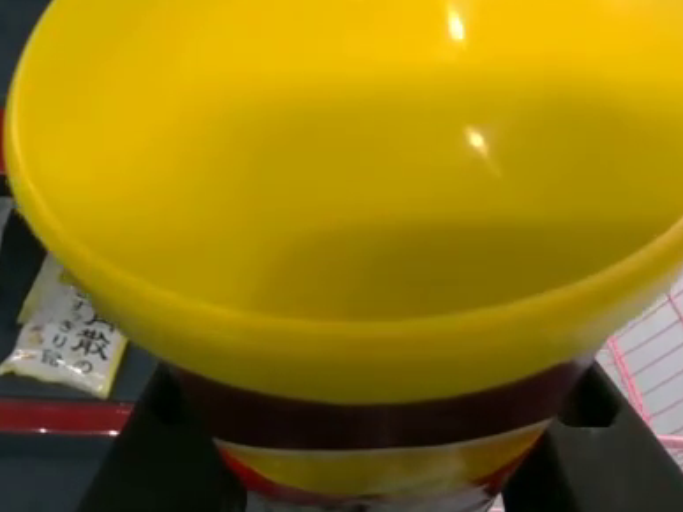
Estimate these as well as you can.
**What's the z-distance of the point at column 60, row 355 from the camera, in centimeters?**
66.4 centimeters

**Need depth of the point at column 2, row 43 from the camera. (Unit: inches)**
15.2 inches

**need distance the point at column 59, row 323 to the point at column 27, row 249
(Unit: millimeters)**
147 millimeters

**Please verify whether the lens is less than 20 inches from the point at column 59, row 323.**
no

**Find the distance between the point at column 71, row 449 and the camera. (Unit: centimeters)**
99.0 centimeters

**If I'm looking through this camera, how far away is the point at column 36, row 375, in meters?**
0.651 meters

